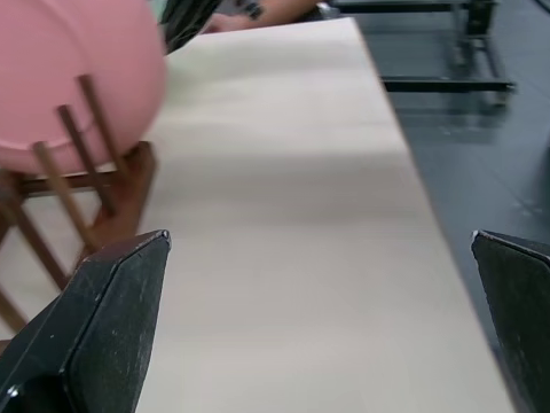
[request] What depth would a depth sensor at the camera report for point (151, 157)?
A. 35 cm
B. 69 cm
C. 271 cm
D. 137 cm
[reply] A. 35 cm
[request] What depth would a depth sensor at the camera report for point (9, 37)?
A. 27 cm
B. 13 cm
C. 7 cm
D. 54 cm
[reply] A. 27 cm
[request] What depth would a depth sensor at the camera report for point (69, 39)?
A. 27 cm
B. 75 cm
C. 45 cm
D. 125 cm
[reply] A. 27 cm
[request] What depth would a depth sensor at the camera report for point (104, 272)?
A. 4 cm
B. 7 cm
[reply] B. 7 cm
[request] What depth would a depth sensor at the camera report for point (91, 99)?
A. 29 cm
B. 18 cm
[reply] A. 29 cm
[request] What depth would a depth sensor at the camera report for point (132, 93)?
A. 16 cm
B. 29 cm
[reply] B. 29 cm
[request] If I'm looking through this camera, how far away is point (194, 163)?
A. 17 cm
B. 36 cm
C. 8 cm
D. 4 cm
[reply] B. 36 cm
